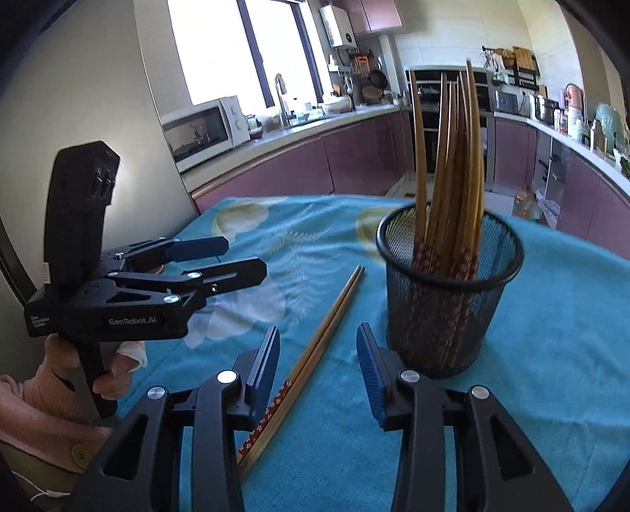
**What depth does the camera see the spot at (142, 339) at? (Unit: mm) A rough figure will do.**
92

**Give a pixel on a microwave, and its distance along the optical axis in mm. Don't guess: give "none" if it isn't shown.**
(205, 126), 746 millimeters

